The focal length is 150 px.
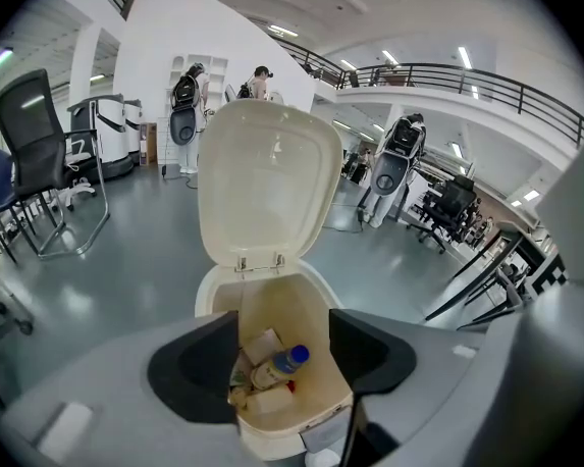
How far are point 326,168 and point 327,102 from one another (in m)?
7.107

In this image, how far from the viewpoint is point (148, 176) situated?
1443 mm

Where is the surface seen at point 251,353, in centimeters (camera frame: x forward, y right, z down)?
(37.3, -11.6, 35.2)

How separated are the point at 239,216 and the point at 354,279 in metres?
0.884

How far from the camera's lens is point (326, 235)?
1284 millimetres

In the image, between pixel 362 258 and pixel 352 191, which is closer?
pixel 362 258

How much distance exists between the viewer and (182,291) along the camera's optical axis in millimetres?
562

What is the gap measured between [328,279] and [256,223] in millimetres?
727

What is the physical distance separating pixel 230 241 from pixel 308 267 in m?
0.153

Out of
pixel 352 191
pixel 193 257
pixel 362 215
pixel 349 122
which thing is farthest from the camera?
pixel 349 122

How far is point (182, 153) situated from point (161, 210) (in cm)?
115.1

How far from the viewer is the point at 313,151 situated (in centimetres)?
20.6

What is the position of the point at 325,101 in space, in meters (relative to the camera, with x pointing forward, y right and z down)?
(4.964, 1.378, -5.191)

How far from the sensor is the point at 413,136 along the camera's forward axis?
3.705 ft

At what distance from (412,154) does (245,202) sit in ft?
5.737

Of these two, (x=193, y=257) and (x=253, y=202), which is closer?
(x=253, y=202)

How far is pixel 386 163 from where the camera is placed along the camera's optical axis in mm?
1322

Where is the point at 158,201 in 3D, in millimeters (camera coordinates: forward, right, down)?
(1069, -1161, -289)

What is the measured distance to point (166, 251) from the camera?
700mm

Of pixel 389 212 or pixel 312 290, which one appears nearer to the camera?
pixel 312 290

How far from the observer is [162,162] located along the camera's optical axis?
1.951 meters

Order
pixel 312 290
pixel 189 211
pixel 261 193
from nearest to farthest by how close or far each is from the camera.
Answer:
pixel 261 193 → pixel 312 290 → pixel 189 211

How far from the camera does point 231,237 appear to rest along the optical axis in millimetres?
232
